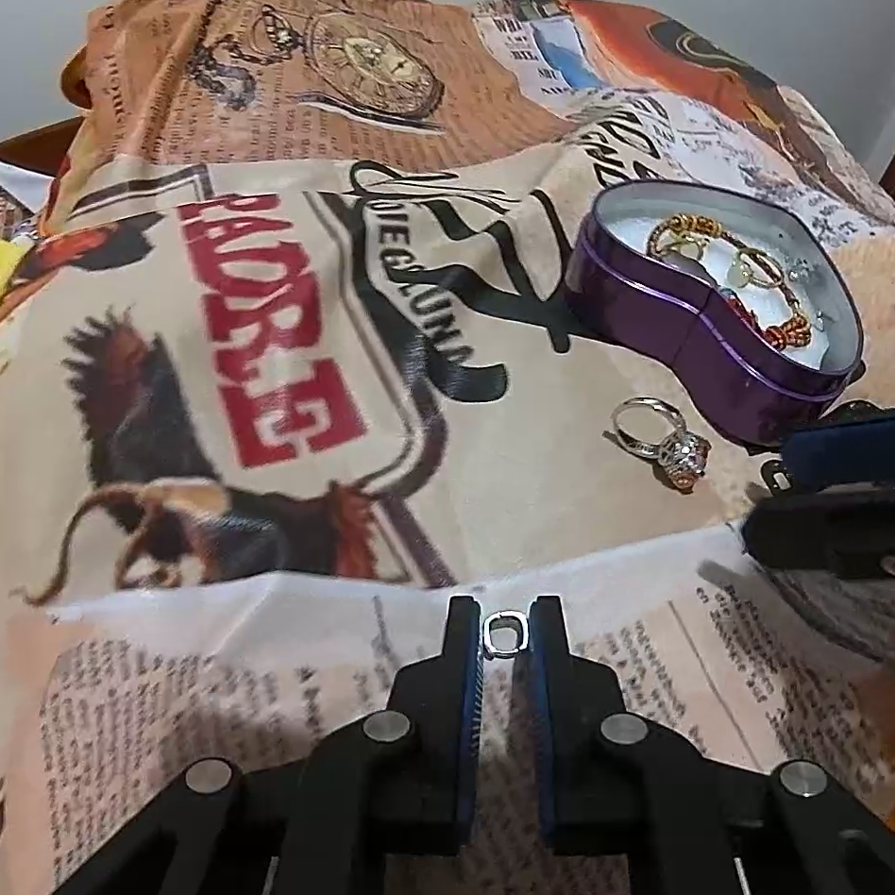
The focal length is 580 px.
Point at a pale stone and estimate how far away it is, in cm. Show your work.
Position in the image: (660, 441)
Edges: (619, 405), (704, 474)
Size in pixels = sqrt((704 - 619)**2 + (474 - 405)**2) = 109 px
Actual size ~ 3.2 cm
Depth = focal length * actual size / size in pixels = 580 * 3.2 / 109 = 17.0 cm
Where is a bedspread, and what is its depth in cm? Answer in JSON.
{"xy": [281, 390], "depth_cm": 14.4}
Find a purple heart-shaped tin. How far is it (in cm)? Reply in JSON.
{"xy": [657, 329], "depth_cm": 17.4}
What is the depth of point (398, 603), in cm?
12.5
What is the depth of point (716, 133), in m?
0.331
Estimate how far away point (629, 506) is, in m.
0.153
